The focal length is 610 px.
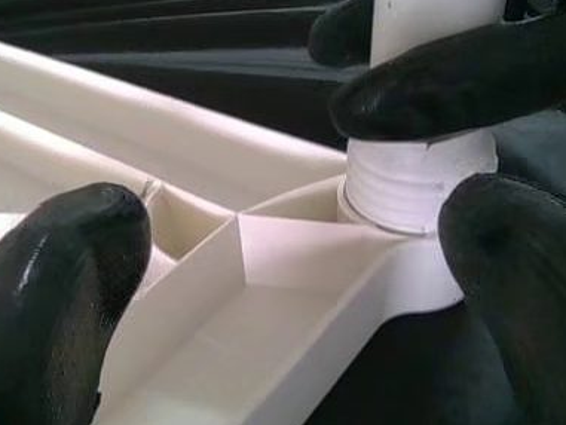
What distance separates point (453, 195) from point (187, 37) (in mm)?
424

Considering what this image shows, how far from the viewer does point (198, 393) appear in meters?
0.193

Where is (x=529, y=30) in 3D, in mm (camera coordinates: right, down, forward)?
(65, -48, 162)

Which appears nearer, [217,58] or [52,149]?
[52,149]

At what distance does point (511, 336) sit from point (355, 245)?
5.36 inches

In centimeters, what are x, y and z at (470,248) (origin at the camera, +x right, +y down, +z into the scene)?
(2.9, 0.6, 9.5)

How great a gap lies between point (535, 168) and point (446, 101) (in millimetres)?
176

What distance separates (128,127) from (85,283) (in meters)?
0.264

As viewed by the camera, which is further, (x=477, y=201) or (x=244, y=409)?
(x=244, y=409)

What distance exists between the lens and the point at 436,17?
17.6 cm

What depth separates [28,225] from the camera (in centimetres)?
7.5

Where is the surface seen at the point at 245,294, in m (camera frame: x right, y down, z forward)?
(-0.014, 0.031, 0.229)

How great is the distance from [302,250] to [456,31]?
0.092 m

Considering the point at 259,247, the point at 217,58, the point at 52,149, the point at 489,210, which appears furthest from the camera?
the point at 217,58

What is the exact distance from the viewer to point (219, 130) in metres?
0.291

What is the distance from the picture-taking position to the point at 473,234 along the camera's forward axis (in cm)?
9.4

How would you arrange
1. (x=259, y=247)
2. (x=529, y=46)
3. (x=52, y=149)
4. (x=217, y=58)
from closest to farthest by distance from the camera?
(x=529, y=46) → (x=259, y=247) → (x=52, y=149) → (x=217, y=58)

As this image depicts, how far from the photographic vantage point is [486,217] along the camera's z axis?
90 millimetres

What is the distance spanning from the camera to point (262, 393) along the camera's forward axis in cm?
16.9

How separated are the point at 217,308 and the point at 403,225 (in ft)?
0.238

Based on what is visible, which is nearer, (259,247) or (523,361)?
(523,361)

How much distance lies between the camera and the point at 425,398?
0.683 ft

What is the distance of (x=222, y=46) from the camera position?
1.558 feet
